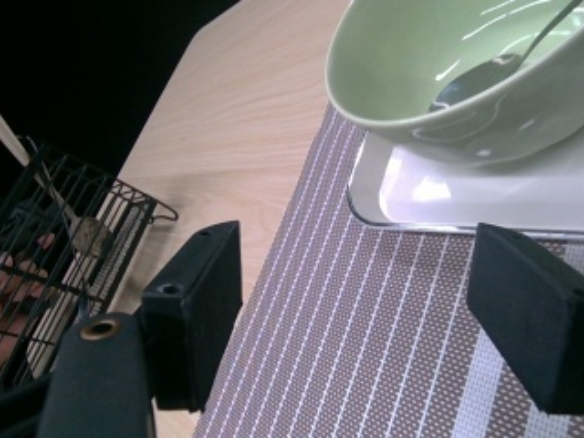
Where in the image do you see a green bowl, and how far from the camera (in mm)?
(415, 59), 190 mm

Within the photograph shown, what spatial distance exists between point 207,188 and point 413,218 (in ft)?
0.815

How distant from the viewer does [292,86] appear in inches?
13.94

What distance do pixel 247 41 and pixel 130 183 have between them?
0.889 feet

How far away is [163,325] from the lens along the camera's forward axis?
0.070 metres

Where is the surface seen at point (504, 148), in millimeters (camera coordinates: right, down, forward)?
(74, -24, 132)

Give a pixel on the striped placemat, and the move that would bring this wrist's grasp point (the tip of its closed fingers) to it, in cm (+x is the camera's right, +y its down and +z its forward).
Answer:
[387, 365], offset (2.5, 5.7, 5.6)

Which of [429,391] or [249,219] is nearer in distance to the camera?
[429,391]

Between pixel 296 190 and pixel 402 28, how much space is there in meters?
0.126

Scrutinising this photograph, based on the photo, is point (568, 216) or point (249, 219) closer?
point (568, 216)

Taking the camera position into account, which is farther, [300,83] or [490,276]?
[300,83]

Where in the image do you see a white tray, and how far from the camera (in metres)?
(568, 183), 0.143 metres

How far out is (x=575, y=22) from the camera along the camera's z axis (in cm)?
15.8

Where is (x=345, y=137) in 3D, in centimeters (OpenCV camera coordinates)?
(3.6, -5.4, 26.2)

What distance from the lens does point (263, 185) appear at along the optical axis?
1.035 feet

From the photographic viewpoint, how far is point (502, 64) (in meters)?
0.172

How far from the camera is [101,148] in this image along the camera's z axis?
3.939 feet

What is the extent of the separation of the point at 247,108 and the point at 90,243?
208mm

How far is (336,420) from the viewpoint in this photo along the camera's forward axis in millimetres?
175

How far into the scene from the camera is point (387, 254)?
0.195 m
